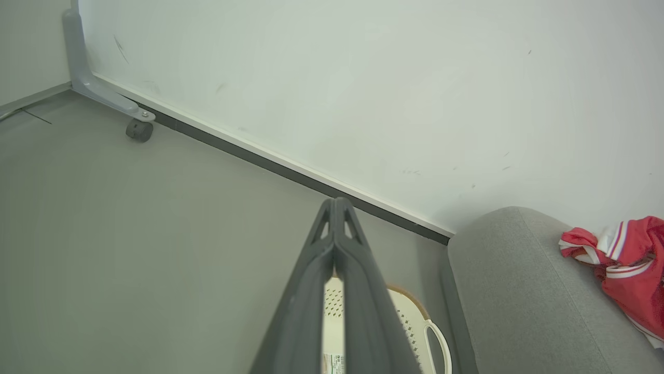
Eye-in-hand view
Q: Is the point at column 431, row 270 farther from the camera than the point at column 182, row 150, or is it the other way around?
A: the point at column 182, row 150
B: the point at column 431, row 270
A: B: the point at column 431, row 270
Q: What's the camera depth reading for the point at column 74, row 71?
A: 53.7 centimeters
B: 101.3 centimeters
C: 191.1 centimeters
D: 28.4 centimeters
A: A: 53.7 centimeters
Q: How far off is the point at column 120, row 158 from whoever took this picture?
A: 27.1 centimeters
B: 57.1 centimeters
C: 120.7 centimeters
A: B: 57.1 centimeters
Q: Camera distance of the point at column 174, row 90?
A: 63.4 centimeters
B: 124.9 centimeters
A: A: 63.4 centimeters
Q: depth from camera for the point at column 500, row 139
A: 40.0 centimeters
B: 64.4 centimeters
C: 103.6 centimeters
D: 166.8 centimeters
A: B: 64.4 centimeters
Q: How far away does the point at column 203, row 49 sit from the point where this was shot?
A: 36.3 centimeters
B: 56.9 centimeters
A: B: 56.9 centimeters
Q: The point at column 203, row 49 from the point at column 431, row 270, distance?
A: 86.4 centimeters
B: 141.5 centimeters
C: 231.8 centimeters
A: A: 86.4 centimeters
